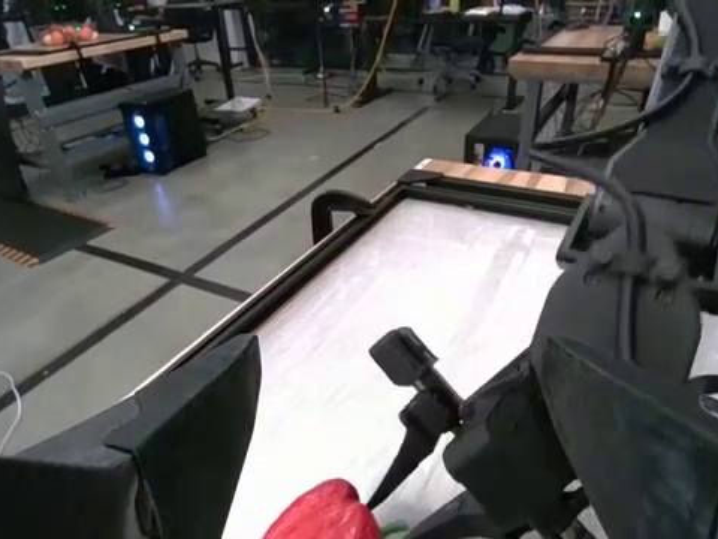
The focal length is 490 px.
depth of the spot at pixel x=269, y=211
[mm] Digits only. 2798
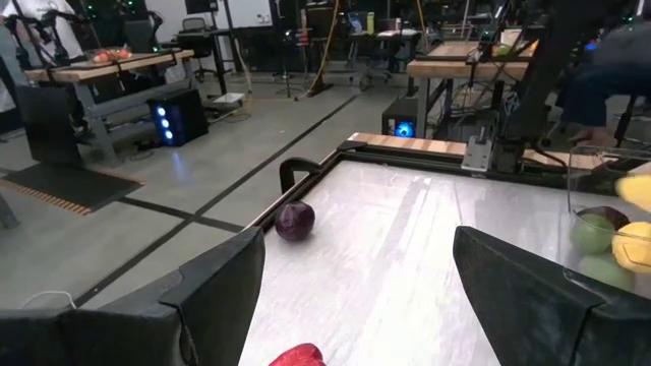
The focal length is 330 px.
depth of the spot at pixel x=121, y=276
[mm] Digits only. 1753
